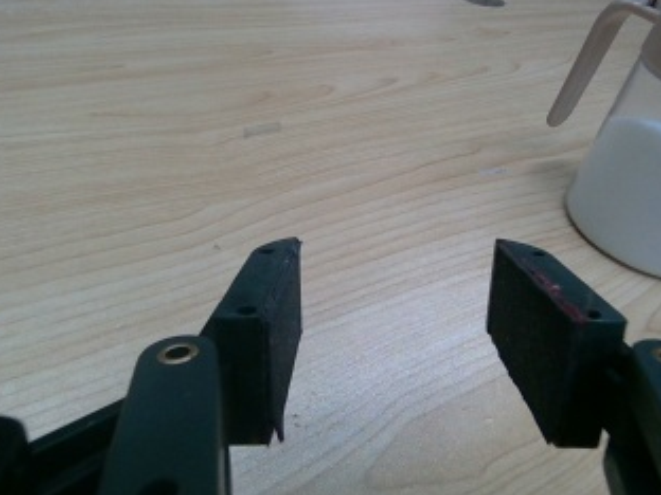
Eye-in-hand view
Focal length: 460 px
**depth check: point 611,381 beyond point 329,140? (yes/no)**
No

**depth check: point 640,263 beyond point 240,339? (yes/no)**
Yes

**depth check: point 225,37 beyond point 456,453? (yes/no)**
Yes

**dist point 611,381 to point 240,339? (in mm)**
Around 57 mm

